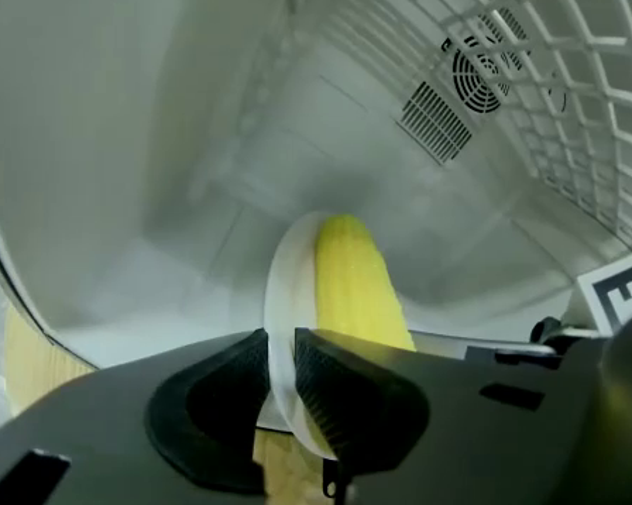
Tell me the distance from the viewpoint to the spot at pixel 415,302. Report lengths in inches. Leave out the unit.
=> 12.9
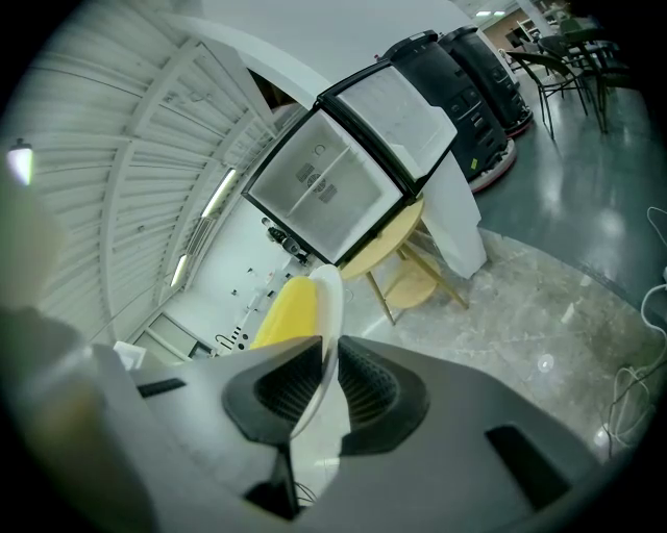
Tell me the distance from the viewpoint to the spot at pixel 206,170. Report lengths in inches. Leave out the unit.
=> 86.0
